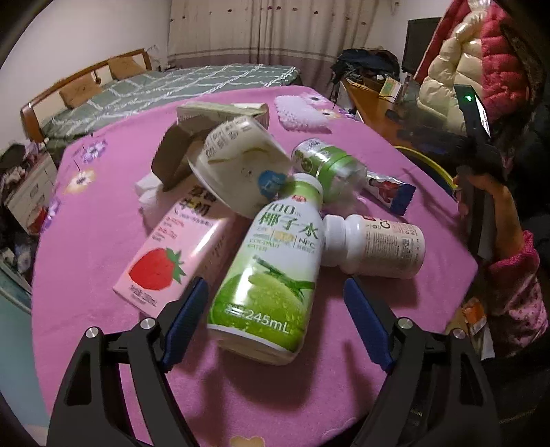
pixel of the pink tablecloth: (x=103, y=241)
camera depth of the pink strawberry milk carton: 4.9 inches
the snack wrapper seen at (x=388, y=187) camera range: 8.2 inches
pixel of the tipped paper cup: (x=237, y=165)
